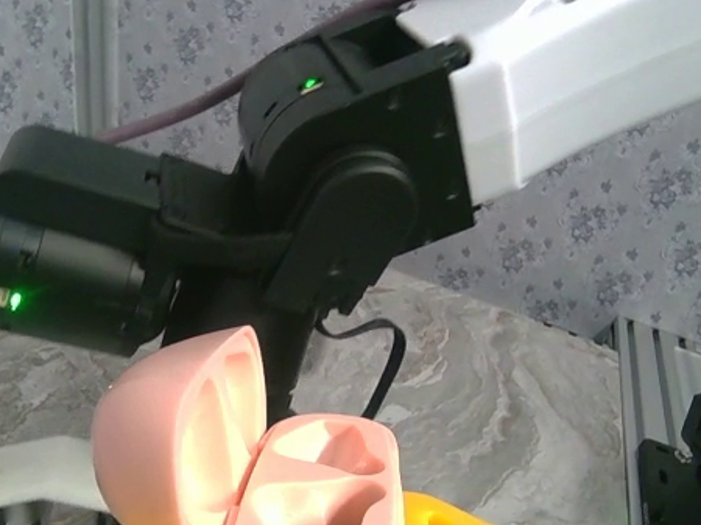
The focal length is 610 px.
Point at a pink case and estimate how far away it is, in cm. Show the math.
Pixel: (299, 500)
Edge pixels: (108, 503), (402, 503)
Size in pixels = 402 - 108 = 294 px
True size ≈ 3.5 cm
Distance from the camera = focal length × true size / size in pixels = 610 × 3.5 / 294 = 7.3 cm
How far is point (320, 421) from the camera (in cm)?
9.9
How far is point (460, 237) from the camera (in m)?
0.76
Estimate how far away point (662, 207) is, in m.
0.65
